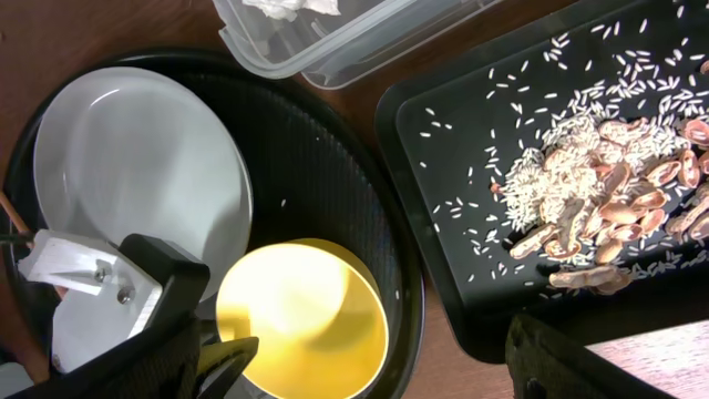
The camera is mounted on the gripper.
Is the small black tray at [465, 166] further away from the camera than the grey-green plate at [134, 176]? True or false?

false

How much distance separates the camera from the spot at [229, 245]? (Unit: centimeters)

28.6 cm from the camera.

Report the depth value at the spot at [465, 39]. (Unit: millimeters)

Roughly 225 mm from the viewpoint.

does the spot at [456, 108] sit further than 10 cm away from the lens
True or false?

true

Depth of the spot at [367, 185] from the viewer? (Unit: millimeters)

The camera is 254 mm from the spot at [367, 185].

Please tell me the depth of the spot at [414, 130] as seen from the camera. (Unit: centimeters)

Roughly 24.2 cm from the viewpoint.

